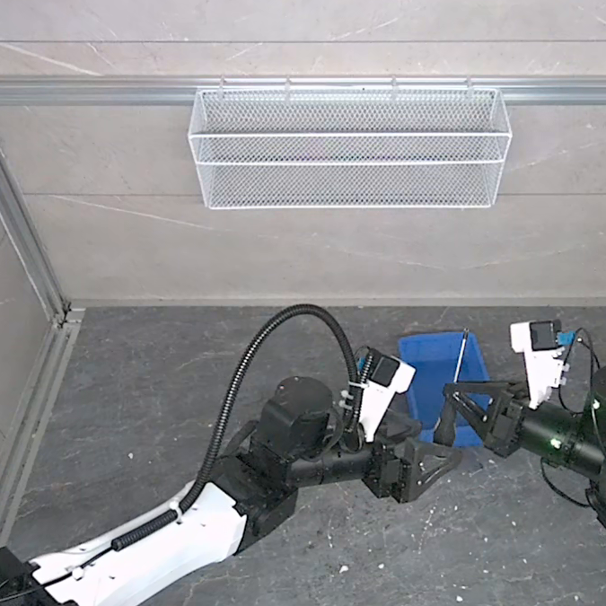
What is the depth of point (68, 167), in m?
1.05
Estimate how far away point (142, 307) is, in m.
1.23
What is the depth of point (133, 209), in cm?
111.3
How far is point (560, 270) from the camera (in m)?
1.22
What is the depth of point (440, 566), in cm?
91.4
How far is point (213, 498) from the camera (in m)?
0.59
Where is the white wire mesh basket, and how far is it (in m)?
(445, 153), 0.905 m
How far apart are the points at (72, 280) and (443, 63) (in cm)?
76.4
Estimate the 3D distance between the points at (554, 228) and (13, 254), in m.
0.94
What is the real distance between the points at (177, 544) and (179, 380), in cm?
62.8
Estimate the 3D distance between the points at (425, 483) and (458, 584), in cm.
28.5
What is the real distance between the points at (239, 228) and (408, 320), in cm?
34.9
